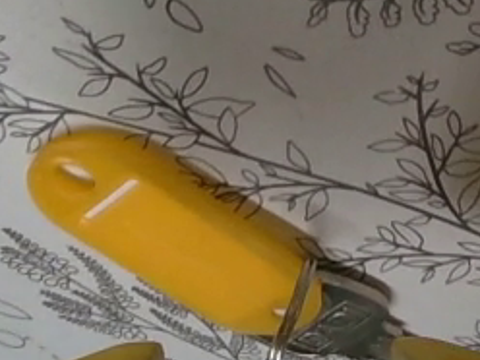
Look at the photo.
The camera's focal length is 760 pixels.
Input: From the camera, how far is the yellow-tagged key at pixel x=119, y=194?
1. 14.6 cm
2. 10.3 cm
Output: 2. 10.3 cm
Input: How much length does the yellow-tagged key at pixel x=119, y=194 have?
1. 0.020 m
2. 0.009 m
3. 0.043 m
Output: 3. 0.043 m
